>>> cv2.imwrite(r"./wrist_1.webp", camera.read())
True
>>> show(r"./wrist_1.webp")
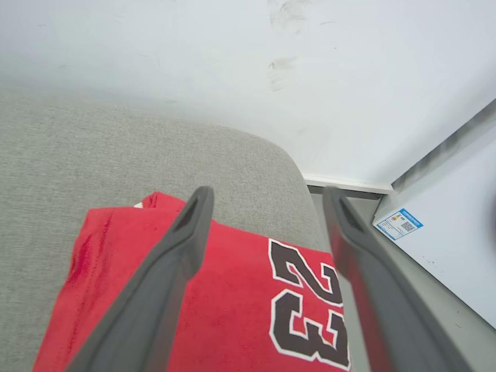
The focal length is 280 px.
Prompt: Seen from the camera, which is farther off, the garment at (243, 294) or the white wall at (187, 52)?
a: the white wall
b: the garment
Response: a: the white wall

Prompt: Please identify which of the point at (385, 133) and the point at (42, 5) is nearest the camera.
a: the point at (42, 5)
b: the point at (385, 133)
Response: a: the point at (42, 5)

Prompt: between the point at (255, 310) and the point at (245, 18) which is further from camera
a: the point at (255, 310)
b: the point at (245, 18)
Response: b: the point at (245, 18)

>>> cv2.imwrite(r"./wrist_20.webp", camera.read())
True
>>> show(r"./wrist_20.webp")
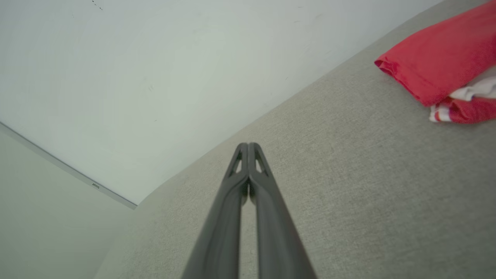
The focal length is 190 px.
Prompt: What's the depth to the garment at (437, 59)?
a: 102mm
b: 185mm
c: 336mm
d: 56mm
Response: b: 185mm

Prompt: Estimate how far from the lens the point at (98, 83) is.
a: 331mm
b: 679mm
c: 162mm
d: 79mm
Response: b: 679mm

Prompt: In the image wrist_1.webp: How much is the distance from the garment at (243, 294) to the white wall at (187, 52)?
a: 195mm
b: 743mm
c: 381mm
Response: c: 381mm

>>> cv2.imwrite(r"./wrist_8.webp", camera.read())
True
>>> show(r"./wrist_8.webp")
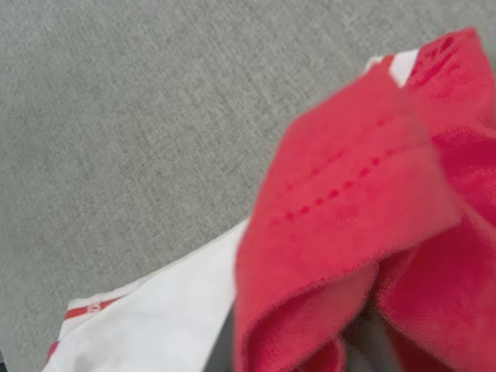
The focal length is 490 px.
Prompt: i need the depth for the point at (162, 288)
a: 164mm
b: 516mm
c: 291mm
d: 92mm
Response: a: 164mm

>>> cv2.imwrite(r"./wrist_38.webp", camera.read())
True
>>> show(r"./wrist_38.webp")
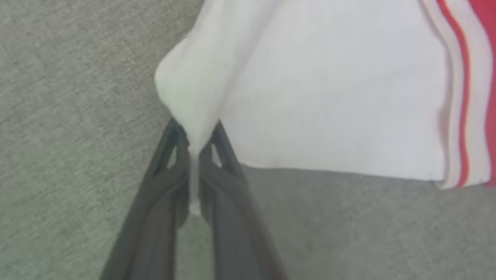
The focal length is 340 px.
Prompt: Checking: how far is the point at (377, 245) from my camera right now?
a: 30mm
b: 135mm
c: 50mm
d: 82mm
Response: b: 135mm

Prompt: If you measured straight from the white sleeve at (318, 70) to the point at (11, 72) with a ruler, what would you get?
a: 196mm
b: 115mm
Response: b: 115mm

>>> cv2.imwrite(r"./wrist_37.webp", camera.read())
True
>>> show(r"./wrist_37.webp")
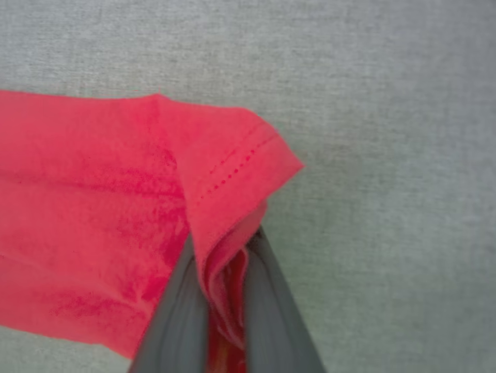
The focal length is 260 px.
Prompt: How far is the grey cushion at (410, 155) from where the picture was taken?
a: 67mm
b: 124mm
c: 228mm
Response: b: 124mm

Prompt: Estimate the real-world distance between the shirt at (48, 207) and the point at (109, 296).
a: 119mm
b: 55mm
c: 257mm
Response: b: 55mm

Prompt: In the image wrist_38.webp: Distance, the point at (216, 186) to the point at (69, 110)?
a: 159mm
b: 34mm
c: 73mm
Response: c: 73mm

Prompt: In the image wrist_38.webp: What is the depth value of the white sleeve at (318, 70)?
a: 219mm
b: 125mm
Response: b: 125mm

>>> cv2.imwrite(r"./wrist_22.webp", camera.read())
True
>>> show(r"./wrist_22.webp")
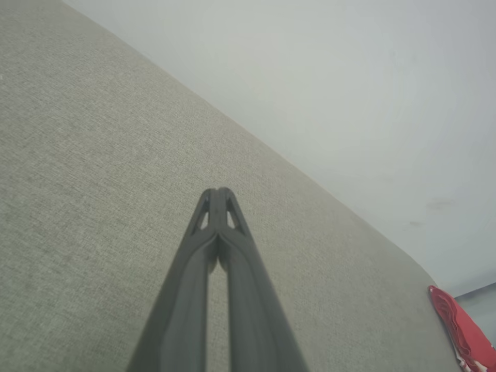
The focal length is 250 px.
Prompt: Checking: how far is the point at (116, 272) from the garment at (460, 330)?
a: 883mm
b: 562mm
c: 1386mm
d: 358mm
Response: b: 562mm

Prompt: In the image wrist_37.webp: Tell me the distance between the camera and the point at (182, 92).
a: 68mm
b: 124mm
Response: b: 124mm

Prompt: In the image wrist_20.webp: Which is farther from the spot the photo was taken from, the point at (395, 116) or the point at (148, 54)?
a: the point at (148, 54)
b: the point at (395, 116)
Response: a: the point at (148, 54)

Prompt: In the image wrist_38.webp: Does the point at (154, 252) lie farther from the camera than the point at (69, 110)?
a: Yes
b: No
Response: b: No

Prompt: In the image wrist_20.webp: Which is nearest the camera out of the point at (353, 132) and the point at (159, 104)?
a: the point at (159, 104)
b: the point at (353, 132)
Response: b: the point at (353, 132)

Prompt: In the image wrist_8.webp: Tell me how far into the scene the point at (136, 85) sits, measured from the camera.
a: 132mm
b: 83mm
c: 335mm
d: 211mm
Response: d: 211mm

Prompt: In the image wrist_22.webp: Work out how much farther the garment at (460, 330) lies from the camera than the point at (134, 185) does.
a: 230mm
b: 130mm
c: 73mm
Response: a: 230mm

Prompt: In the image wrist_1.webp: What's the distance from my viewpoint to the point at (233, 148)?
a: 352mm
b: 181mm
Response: a: 352mm

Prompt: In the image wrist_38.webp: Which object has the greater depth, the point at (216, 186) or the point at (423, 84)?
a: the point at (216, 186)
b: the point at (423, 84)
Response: b: the point at (423, 84)

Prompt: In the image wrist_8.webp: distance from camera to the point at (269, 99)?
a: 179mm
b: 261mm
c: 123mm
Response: a: 179mm

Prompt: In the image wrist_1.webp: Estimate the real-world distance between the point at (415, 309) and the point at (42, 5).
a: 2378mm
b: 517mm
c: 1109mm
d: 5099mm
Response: b: 517mm

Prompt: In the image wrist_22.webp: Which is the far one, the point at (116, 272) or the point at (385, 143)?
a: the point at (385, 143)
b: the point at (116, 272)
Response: a: the point at (385, 143)

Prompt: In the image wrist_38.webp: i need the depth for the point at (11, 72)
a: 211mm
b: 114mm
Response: b: 114mm

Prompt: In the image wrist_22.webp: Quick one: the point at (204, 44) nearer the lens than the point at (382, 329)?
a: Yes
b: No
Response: b: No

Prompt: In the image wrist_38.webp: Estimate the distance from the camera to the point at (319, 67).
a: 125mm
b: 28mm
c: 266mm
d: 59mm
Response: a: 125mm

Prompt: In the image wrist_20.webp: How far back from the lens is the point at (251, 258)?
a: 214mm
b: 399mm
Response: a: 214mm

